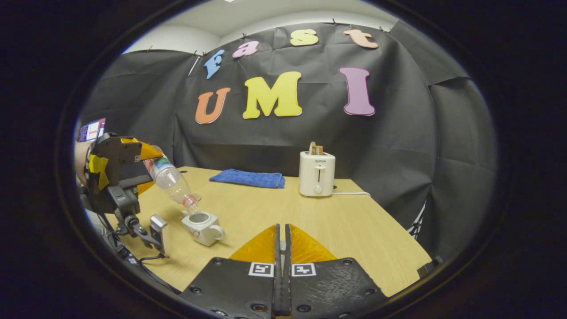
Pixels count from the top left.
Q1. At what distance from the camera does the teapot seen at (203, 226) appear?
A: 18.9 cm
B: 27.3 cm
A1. A

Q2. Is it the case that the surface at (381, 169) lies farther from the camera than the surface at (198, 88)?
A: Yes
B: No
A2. B

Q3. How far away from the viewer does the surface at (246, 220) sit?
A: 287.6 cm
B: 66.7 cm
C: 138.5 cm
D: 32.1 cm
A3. D

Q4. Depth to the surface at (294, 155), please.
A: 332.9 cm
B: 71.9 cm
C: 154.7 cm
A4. B

